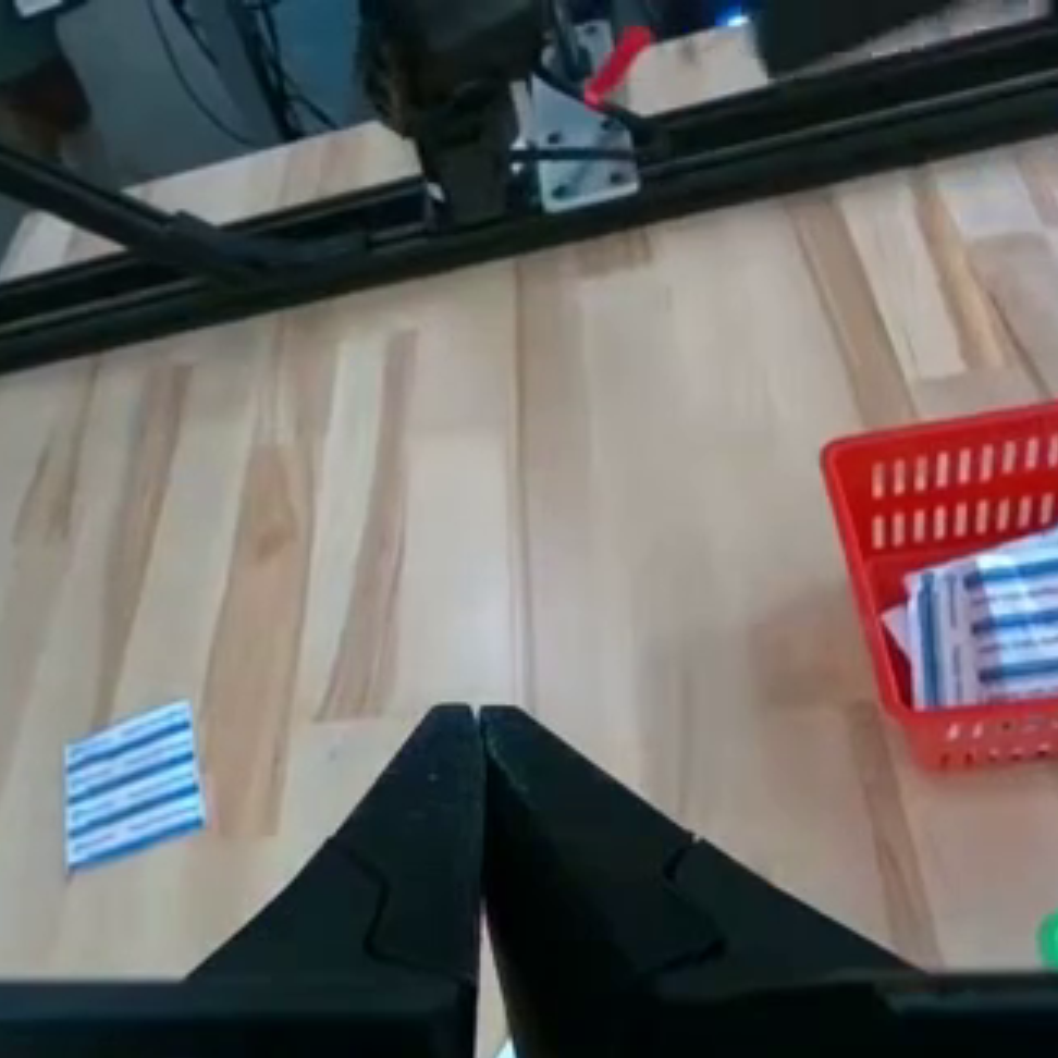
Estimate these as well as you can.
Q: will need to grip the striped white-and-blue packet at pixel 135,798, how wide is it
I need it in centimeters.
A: 6.0 cm
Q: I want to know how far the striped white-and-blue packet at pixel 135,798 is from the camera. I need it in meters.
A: 0.438 m
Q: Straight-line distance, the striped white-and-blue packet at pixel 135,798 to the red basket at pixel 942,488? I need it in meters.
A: 0.329 m
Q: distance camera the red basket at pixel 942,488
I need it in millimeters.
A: 372 mm
